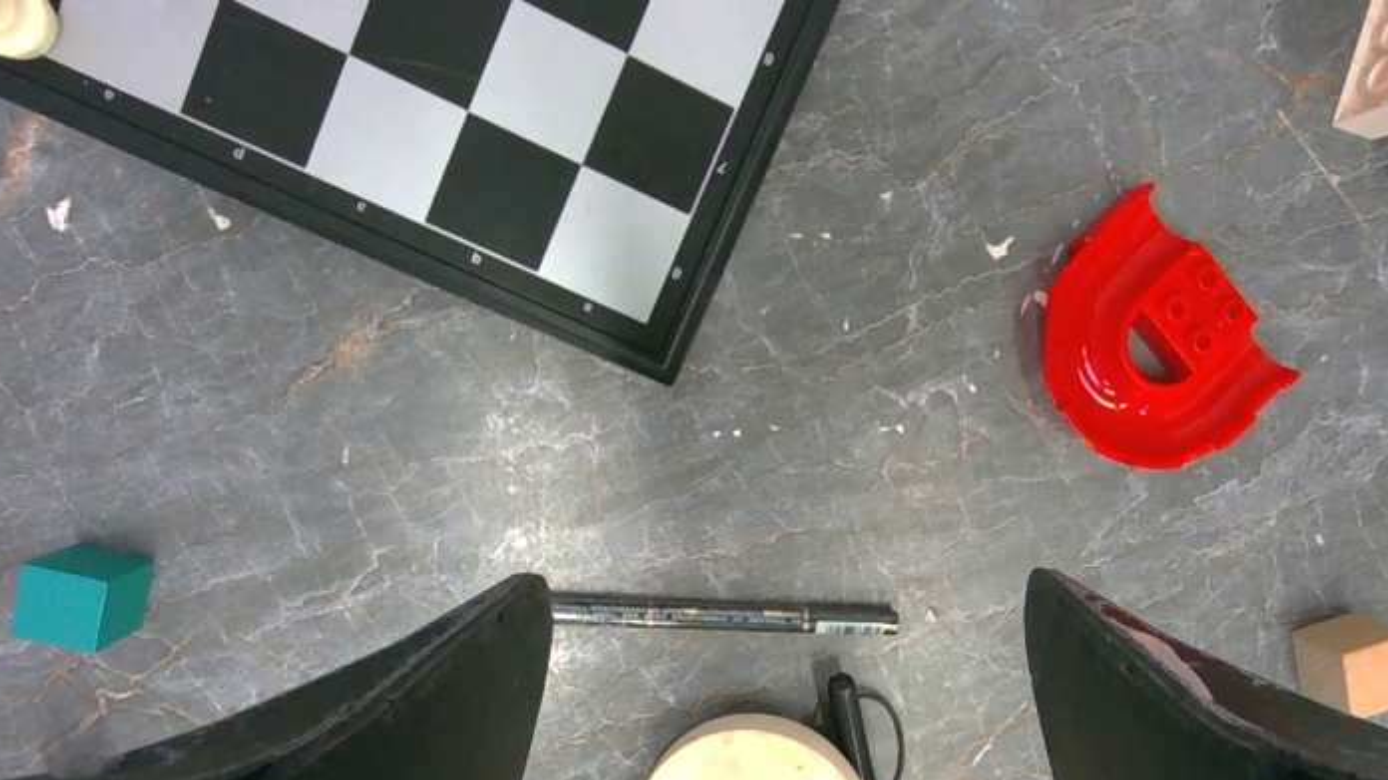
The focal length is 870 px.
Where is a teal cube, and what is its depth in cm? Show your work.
Location: (80, 607)
Edges: (72, 649), (92, 545)
Apparent size = sqrt((92 - 72)**2 + (649 - 545)**2) = 106 px
Real size ~ 3.5 cm
Distance = focal length * real size / apparent size = 870 * 3.5 / 106 = 28.7 cm
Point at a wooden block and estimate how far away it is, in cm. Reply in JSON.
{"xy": [1355, 653], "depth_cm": 33.2}
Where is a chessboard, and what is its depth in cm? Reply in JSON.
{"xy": [519, 144], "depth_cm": 25.5}
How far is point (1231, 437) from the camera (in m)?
0.323
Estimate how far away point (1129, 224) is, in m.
0.311
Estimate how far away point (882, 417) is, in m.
0.322
